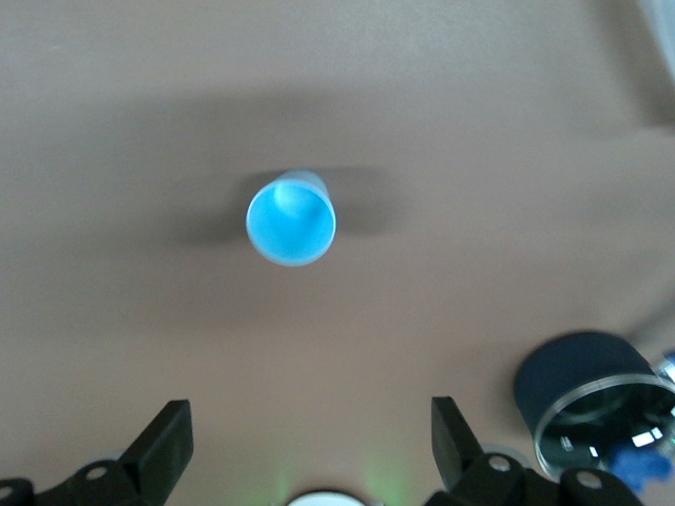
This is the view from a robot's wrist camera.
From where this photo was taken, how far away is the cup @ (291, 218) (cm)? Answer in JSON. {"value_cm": 42.8}
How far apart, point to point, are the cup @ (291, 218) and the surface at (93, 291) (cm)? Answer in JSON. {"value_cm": 26.0}
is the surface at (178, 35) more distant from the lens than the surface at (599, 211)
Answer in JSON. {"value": false}
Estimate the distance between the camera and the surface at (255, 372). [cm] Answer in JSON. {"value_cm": 52.9}
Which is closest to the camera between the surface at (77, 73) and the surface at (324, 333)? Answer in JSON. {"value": "surface at (77, 73)"}
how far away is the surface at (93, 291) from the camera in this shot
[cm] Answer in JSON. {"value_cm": 47.9}
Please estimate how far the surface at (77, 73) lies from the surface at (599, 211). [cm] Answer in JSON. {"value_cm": 53.4}
